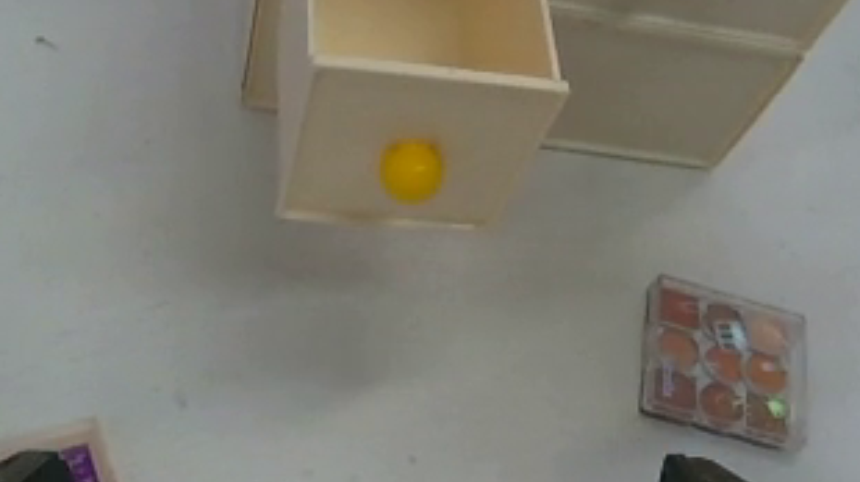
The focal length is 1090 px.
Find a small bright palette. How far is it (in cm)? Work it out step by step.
Pixel: (725, 361)
Endpoints: (644, 343), (806, 384)
Size in pixels = sqrt((806 - 644)^2 + (384 - 343)^2) = 167 px
True size ≈ 7.4 cm
Depth = focal length * true size / size in pixels = 1090 * 7.4 / 167 = 48.3 cm
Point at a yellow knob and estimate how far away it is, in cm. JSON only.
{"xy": [409, 162], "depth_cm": 32.5}
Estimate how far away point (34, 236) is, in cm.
42.3
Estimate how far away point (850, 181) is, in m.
0.542
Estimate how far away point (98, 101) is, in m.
0.460
